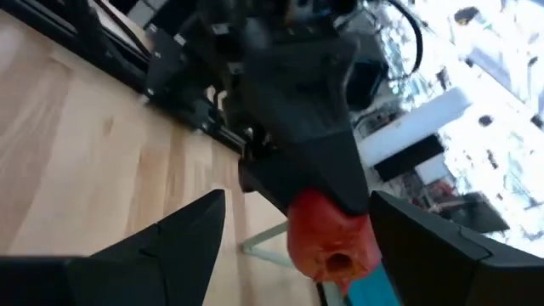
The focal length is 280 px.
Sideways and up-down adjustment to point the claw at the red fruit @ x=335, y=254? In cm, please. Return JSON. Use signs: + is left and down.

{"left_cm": -1.6, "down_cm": 2.6}

